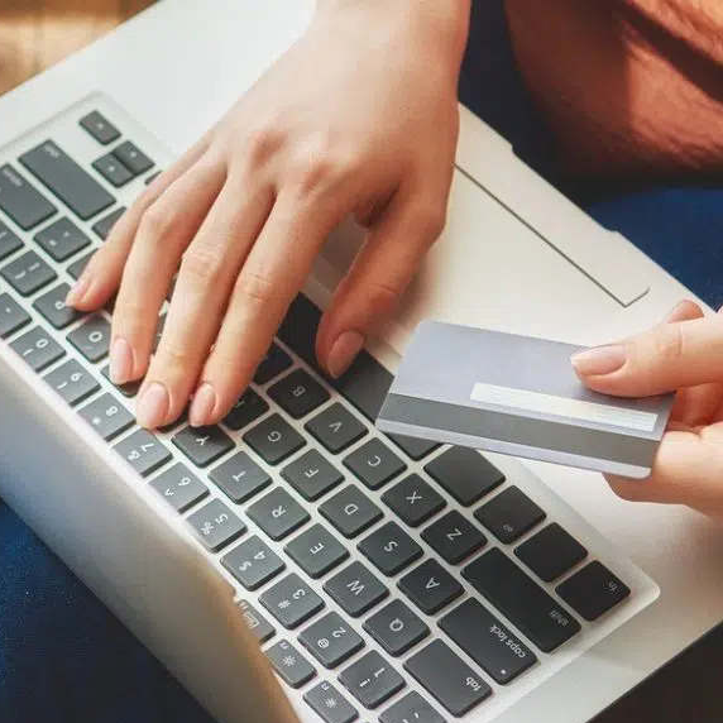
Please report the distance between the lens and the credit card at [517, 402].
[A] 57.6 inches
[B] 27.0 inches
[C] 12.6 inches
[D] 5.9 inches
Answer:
[B] 27.0 inches
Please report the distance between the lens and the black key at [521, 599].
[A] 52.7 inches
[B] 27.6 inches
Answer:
[B] 27.6 inches
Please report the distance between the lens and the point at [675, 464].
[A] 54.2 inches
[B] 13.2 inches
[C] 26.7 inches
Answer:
[C] 26.7 inches
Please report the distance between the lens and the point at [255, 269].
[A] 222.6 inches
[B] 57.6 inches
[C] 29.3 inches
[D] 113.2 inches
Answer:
[C] 29.3 inches
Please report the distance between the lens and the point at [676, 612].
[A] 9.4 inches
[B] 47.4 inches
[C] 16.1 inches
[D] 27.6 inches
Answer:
[D] 27.6 inches
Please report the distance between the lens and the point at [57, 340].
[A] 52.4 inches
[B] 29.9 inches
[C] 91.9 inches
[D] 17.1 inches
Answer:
[B] 29.9 inches
